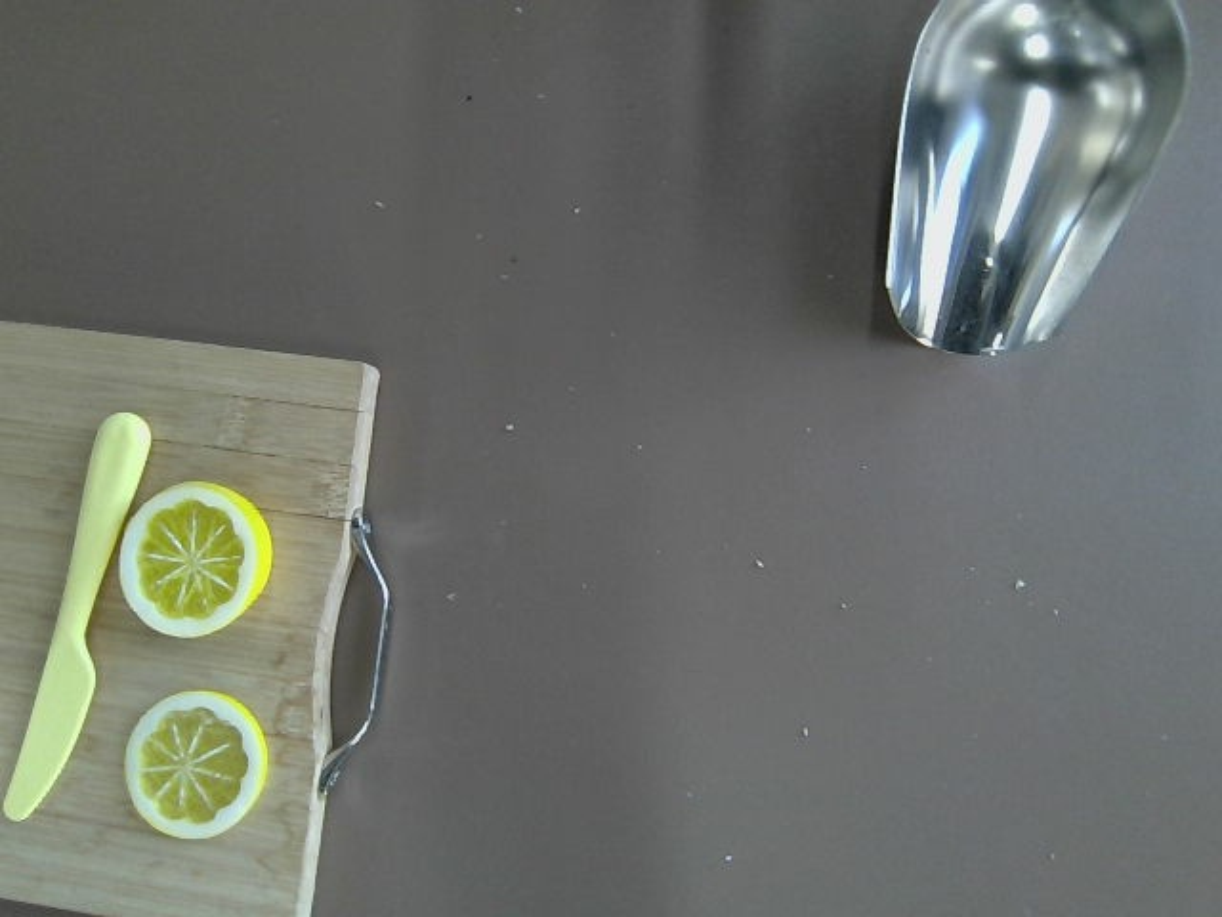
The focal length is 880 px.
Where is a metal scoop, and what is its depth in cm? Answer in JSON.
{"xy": [1041, 106], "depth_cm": 33.7}
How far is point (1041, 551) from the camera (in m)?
0.355
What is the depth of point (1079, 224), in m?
0.338
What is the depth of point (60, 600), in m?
0.369
